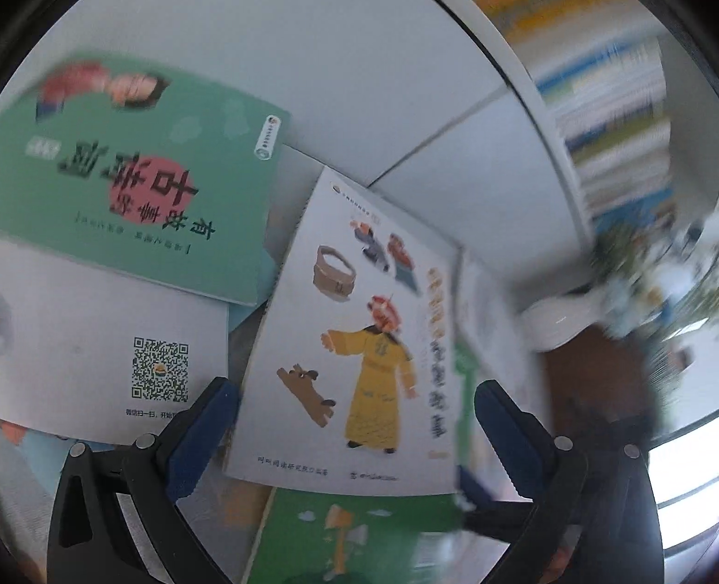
camera range to the white vase near (557, 319): 39 centimeters
closest between the white bookshelf near (358, 83) and the QR code near (160, 369): the QR code
depth to the teal book near (140, 176): 10 centimeters
the green book near (358, 537) depth (from camera): 11 centimeters
farther from camera (the spot at (302, 175) vs the spot at (275, 345)): the spot at (302, 175)
